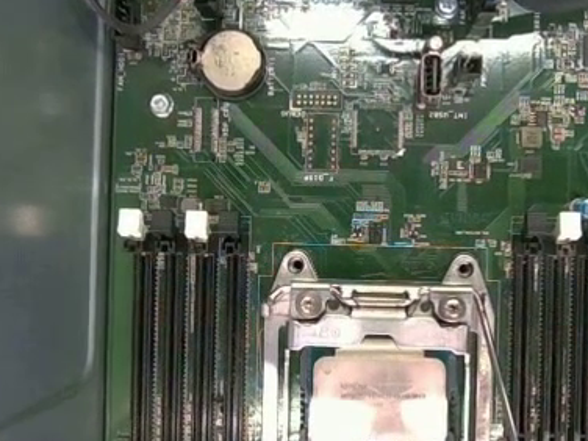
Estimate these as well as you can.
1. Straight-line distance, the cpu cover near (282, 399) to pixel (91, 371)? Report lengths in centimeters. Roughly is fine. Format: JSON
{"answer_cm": 6}
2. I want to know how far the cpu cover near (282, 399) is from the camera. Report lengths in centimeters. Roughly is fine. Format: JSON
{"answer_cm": 20}
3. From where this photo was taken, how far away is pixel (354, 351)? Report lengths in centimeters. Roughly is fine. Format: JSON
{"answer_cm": 20}
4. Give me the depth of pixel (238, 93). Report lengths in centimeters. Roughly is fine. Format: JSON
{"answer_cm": 21}
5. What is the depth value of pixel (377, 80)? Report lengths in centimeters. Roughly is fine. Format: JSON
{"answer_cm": 21}
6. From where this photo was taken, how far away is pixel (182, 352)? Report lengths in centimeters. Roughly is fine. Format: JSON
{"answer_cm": 21}
